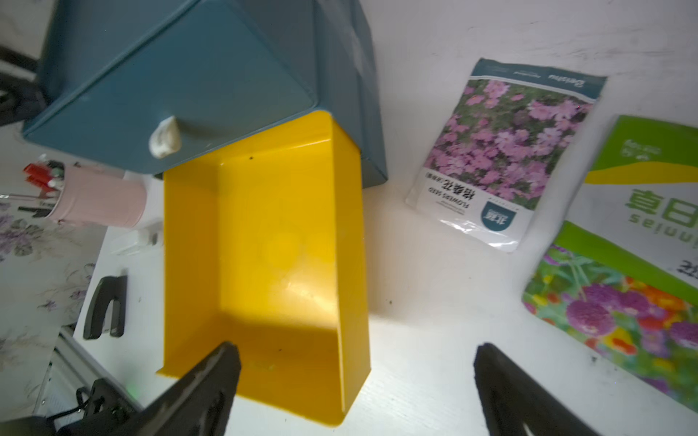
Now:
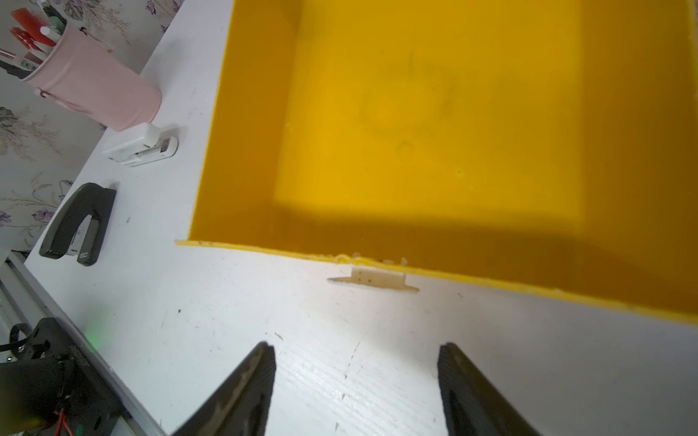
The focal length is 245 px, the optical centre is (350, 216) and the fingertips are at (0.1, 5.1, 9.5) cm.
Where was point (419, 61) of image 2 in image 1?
[285, 222]
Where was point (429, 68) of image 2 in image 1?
[291, 227]
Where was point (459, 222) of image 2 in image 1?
[312, 331]
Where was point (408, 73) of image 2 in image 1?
[280, 229]
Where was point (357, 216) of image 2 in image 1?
[264, 325]
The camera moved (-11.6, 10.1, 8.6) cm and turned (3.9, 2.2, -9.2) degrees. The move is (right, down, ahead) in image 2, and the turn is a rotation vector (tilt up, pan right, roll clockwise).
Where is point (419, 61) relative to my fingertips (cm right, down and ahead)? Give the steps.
In image 1: (285, 222)
Lens distortion: small
Without the rotation = (285, 222) rotated by (-3.9, -2.2, 9.2) degrees = (273, 227)
Disparity in y = 227 - 61 = 166 px
Pixels from centre = 227 - 216 = 11 px
Depth = (focal length * move down - pixels from centre * move ahead) / disparity = (245 * 10.1 - 11 * 8.6) / 166 = (2474.5 - 94.6) / 166 = 2379.9 / 166 = 14.3 cm
Right of the camera ~ 4.1 cm
Down from the camera ~ -8.5 cm
Offset = (right, down, depth) - fingertips = (4.1, -8.5, 14.3) - (0.1, 5.1, 9.5) = (4.0, -13.6, 4.8) cm
Between the fingers? no
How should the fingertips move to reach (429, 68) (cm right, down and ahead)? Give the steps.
In image 1: (291, 227)
Lens distortion: small
Without the rotation = (291, 227) rotated by (-3.9, -2.2, 9.2) degrees = (278, 233)
Disparity in y = 233 - 68 = 165 px
Pixels from centre = 233 - 216 = 17 px
Depth = (focal length * move down - pixels from centre * move ahead) / disparity = (245 * 10.1 - 17 * 8.6) / 165 = (2474.5 - 146.2) / 165 = 2328.3 / 165 = 14.1 cm
Right of the camera ~ 4.6 cm
Down from the camera ~ -8.0 cm
Offset = (right, down, depth) - fingertips = (4.6, -8.0, 14.1) - (0.1, 5.1, 9.5) = (4.5, -13.1, 4.6) cm
Between the fingers? no
